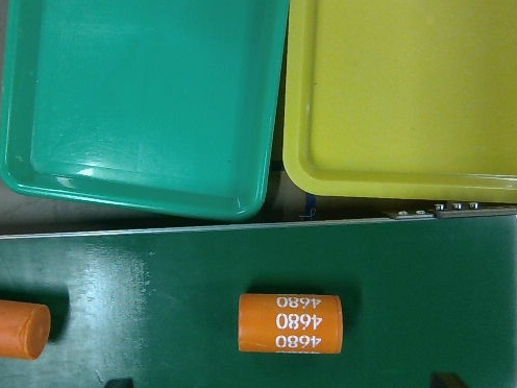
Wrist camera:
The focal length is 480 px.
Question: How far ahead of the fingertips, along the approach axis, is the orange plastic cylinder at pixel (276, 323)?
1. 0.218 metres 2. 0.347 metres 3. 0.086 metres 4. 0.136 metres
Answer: 1

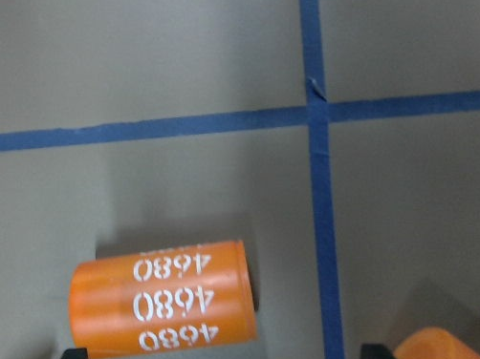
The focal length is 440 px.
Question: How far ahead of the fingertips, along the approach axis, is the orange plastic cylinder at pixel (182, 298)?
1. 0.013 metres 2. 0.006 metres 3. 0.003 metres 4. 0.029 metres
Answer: 4

